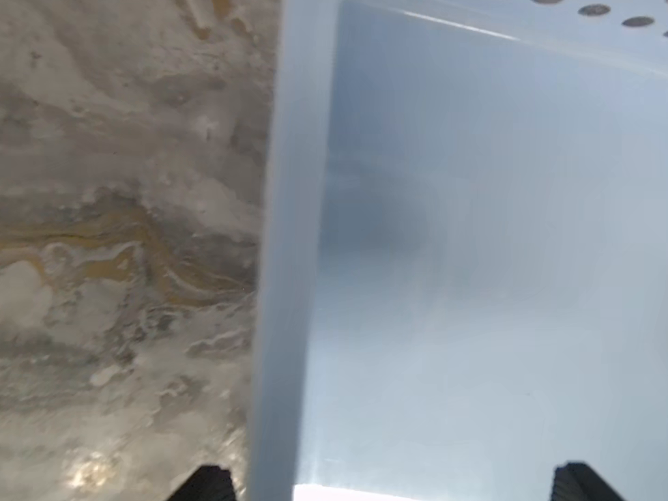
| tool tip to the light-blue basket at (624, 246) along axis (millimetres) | 76 |
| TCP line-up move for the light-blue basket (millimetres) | right: 79 and up: 14 |
